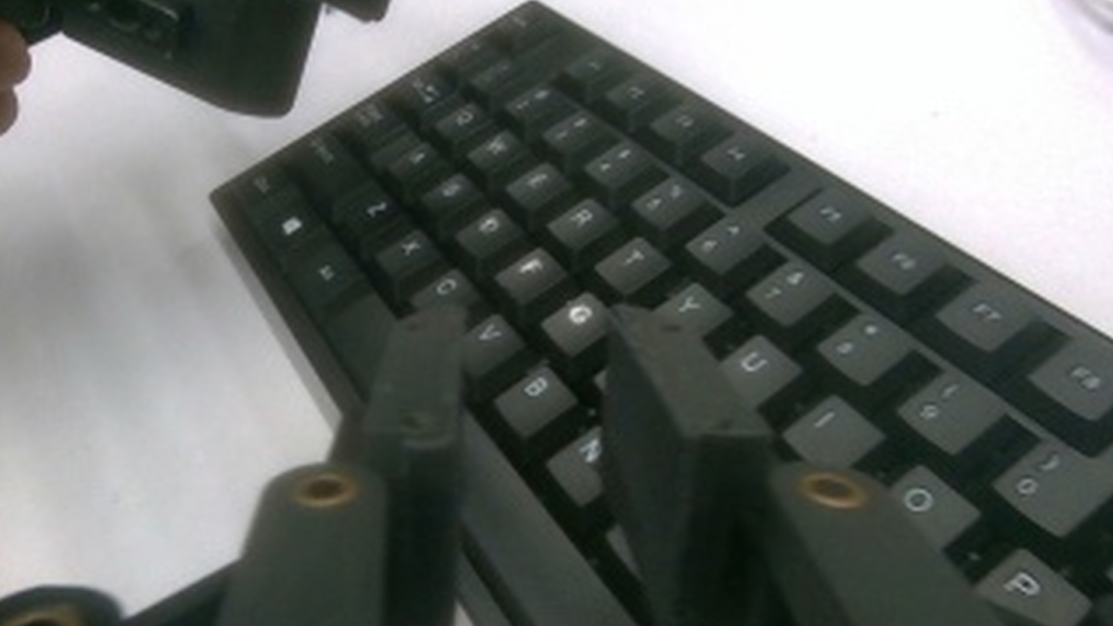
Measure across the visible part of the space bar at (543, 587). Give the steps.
Physical size ≈ 1.7 cm
Edge pixels: (507, 616), (579, 560)
Size in the image = √((579 − 507)² + (616 − 560)²) = 91 px
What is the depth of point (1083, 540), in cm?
12.1
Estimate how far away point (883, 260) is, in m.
0.16
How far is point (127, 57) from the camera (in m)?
0.13
